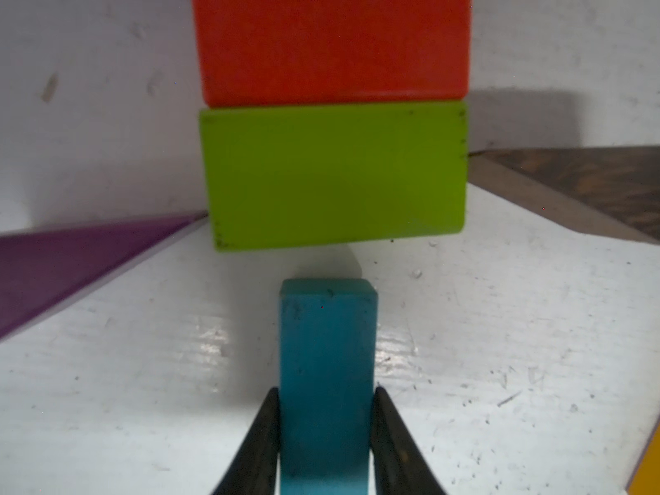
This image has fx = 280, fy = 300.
Operator: Does the red block at pixel (333,51) fall at a range of less than 10 centimeters from the camera?
[1] No
[2] Yes
Robot: 2
Operator: Tell me the distance from the viewpoint to the purple wedge at pixel (37,279).
[1] 11.1 centimeters
[2] 20.7 centimeters
[3] 5.9 centimeters
Robot: 3
Operator: The brown wedge at pixel (599,192) or the surface at (392,302), which one's closer?
[1] the brown wedge at pixel (599,192)
[2] the surface at (392,302)
Robot: 1
Operator: camera to the surface at (475,454) longer than camera to the blue bar at pixel (327,339)?
[1] Yes
[2] No
Robot: 1
Operator: How far into the scene is the surface at (91,392), counting from the camera?
[1] 18.3 centimeters
[2] 5.0 centimeters
[3] 9.5 centimeters
[4] 35.1 centimeters
Robot: 3
Operator: what is distance of the table at pixel (102,407) to the camera
[1] 9.7 centimeters
[2] 5.5 centimeters
[3] 3.1 centimeters
Robot: 1
